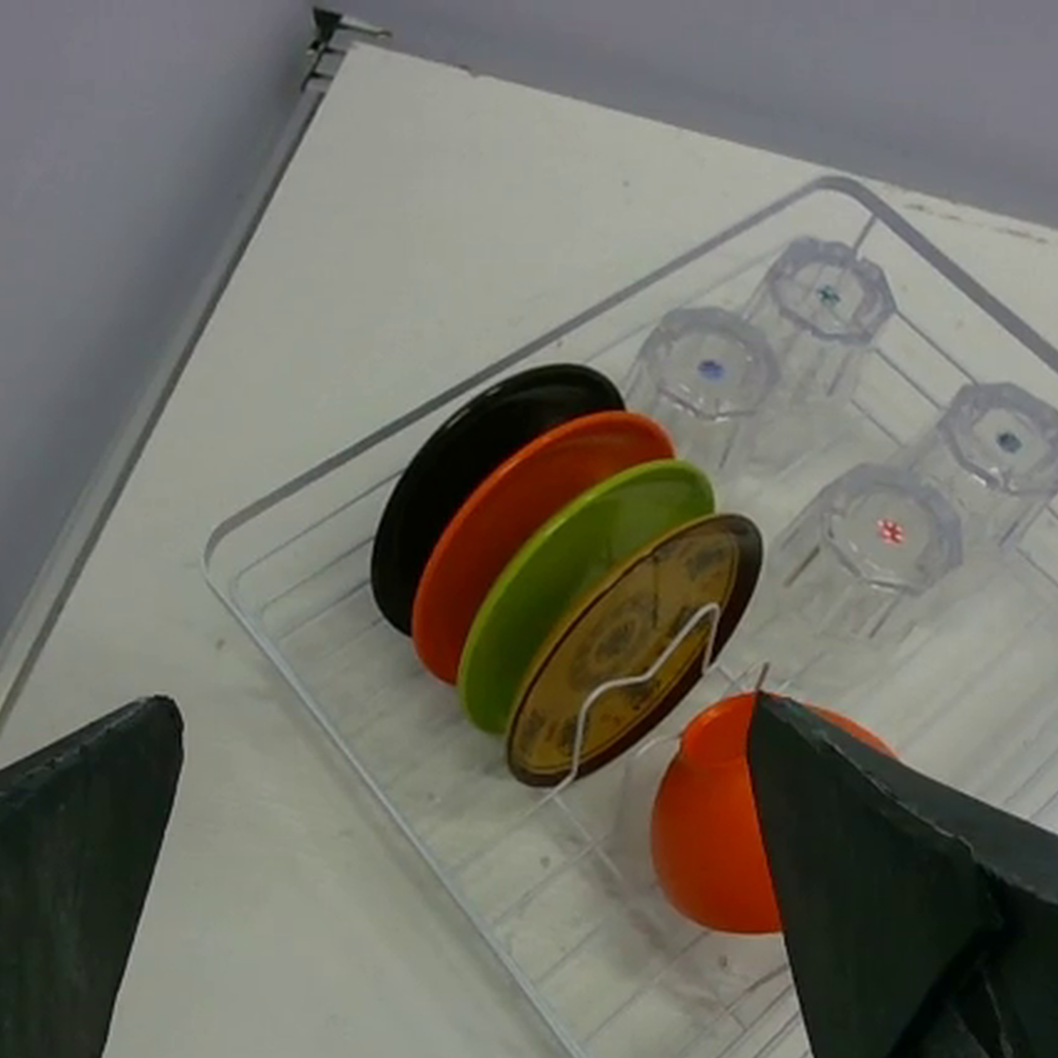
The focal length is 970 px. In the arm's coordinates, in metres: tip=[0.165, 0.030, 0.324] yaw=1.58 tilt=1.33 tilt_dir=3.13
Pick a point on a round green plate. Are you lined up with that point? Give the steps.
Round green plate: pixel (655, 496)
Going straight down, the gripper lands at: (413, 995)
Error right in the picture ≈ 0.091 m
Error up in the picture ≈ 0.184 m
Picture right, in the arm's axes = (cos(yaw), sin(yaw)) = (cos(1.58), sin(1.58)) = (-0.009, 1.000)
Picture up, in the arm's axes = (-sin(yaw), cos(yaw)) = (-1.000, -0.009)
Move = error right · picture right + error up · picture up = 0.091 · (-0.009, 1.000) + 0.184 · (-1.000, -0.009) = (-0.185, 0.089) m
Target = tip + move = (0.165, 0.030) + (-0.185, 0.089) = (-0.020, 0.119) m
Distance to move = √((-0.185)² + 0.089²) = 0.205 m
Lined up (within 0.02 m)? 0.205 ≥ 0.02, so no
